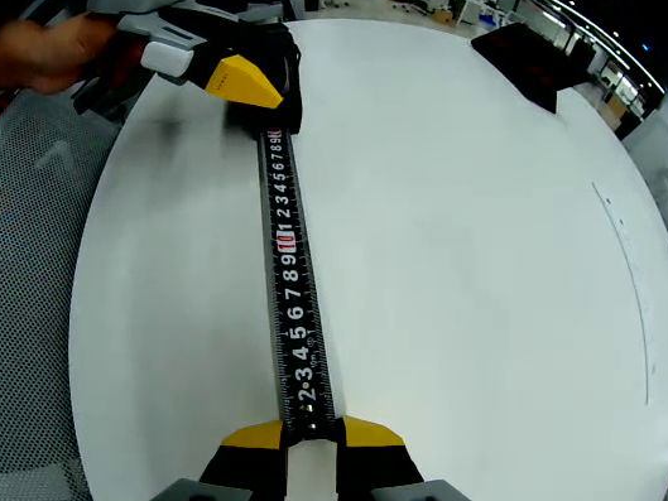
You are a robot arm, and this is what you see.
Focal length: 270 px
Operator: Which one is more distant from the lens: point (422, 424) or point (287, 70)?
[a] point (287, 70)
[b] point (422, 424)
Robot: [a]
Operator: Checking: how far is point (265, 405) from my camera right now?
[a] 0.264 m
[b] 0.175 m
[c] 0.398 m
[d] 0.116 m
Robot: [d]
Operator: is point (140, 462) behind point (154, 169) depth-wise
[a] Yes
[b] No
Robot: [b]
